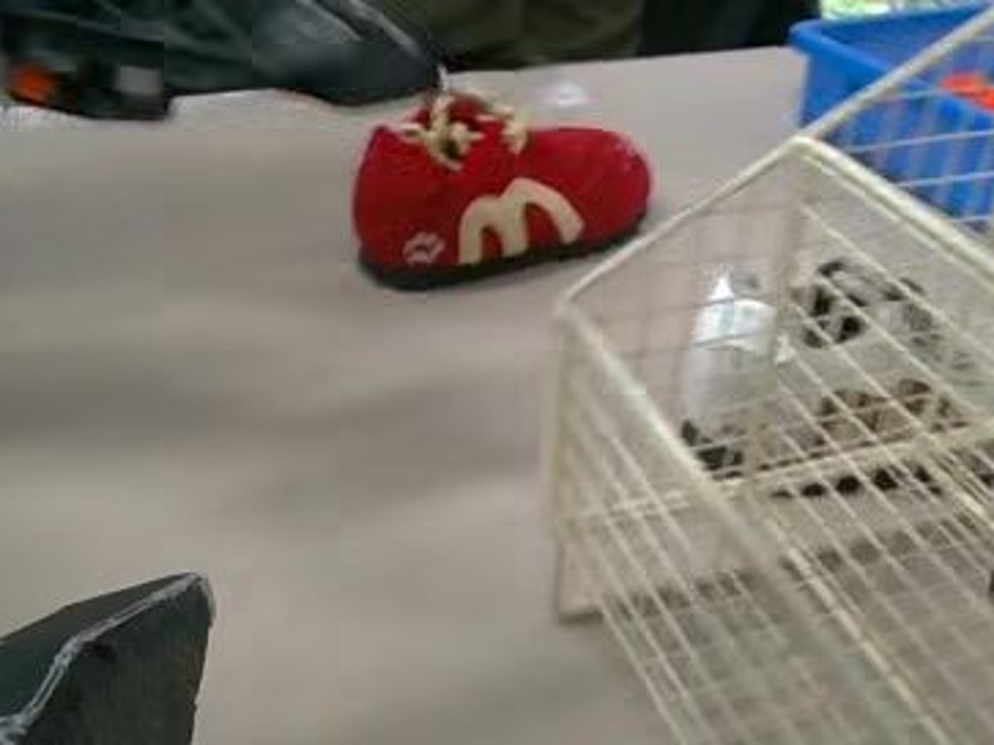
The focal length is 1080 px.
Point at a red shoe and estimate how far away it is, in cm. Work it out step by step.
Pixel: (469, 195)
Endpoints: (354, 206), (640, 154)
Size in the image = sqrt((640 - 354)^2 + (206 - 154)^2) = 291 px
Physical size ≈ 13.2 cm
Depth = focal length * physical size / size in the image = 1080 * 13.2 / 291 = 49.0 cm
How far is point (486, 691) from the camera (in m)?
0.297
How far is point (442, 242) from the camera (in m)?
0.458
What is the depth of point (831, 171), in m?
0.245
